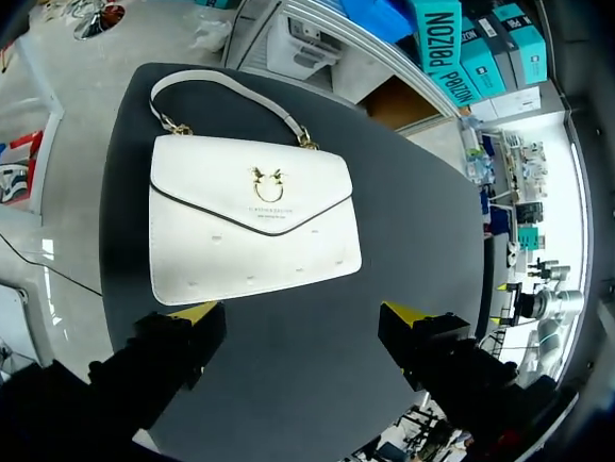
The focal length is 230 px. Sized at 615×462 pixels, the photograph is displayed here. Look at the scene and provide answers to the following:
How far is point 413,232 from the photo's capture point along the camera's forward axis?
0.410 m

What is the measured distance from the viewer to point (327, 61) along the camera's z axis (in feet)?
2.915

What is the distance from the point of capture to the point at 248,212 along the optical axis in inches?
6.61

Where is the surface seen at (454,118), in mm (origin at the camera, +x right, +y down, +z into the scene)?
(765, -573, 872)

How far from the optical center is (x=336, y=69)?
1108mm

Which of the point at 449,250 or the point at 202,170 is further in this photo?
the point at 449,250

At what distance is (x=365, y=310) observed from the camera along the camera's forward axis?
32.4 cm

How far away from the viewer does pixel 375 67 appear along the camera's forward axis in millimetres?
960

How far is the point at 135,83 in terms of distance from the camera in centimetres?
15.9

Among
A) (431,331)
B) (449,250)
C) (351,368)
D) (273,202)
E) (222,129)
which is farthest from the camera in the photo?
(449,250)

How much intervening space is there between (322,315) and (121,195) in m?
0.273

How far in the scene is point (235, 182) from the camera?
165 millimetres

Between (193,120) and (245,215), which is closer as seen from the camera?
(245,215)

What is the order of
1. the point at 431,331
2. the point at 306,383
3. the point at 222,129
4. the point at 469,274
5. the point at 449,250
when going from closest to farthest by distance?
the point at 431,331 < the point at 222,129 < the point at 306,383 < the point at 449,250 < the point at 469,274

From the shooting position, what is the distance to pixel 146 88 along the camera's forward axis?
16.7 cm

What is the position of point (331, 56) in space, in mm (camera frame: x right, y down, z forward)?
(123, -844, 852)

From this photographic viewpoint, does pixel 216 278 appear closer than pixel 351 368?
Yes

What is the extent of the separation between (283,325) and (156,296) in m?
0.160

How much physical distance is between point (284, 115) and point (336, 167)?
4.07 inches

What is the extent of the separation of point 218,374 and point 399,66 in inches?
35.87

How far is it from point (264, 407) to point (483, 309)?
1443mm

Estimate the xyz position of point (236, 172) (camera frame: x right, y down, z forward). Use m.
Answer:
(-0.055, -0.045, 0.166)

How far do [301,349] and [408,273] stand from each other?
0.250 metres
